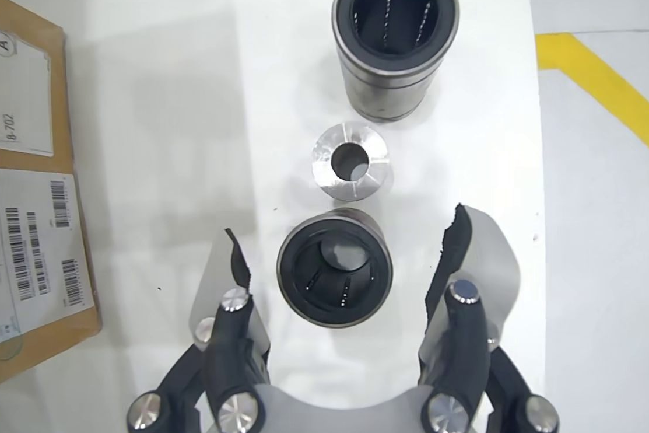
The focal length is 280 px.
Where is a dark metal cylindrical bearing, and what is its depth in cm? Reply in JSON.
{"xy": [395, 11], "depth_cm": 12.8}
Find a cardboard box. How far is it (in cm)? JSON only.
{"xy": [58, 255], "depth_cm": 17.7}
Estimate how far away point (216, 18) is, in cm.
17.8
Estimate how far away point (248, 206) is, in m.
0.191
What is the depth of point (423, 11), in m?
0.118
